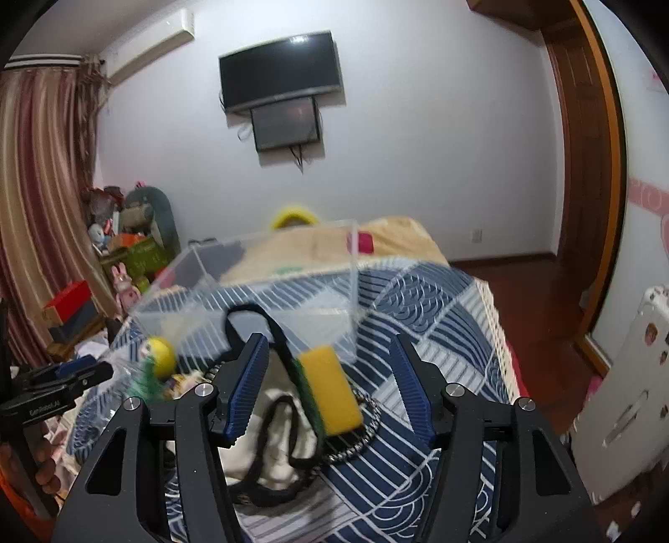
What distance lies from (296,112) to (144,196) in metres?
1.227

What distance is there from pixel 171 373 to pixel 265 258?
201 millimetres

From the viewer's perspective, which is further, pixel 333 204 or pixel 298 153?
pixel 333 204

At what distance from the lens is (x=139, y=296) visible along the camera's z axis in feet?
3.167

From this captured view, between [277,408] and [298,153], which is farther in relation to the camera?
[298,153]

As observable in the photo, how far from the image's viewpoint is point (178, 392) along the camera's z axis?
212 mm

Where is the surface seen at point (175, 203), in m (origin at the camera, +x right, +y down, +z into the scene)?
(-1.110, -0.547, 1.612)

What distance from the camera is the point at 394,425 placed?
17.3cm

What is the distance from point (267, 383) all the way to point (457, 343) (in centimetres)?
16.9

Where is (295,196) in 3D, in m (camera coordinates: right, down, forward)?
(-0.199, -0.518, 1.592)

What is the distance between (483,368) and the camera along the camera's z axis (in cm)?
19.0

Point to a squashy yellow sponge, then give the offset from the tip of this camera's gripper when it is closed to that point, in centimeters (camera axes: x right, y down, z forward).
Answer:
(330, 391), offset (0.2, 4.1, 3.7)

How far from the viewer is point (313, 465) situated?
0.455ft

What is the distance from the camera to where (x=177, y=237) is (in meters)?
1.729

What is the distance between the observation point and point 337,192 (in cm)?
157.3

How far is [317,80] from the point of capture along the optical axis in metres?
1.194

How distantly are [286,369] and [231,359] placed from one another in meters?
0.050

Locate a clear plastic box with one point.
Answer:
[268, 293]

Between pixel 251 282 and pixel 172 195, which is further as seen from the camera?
pixel 172 195
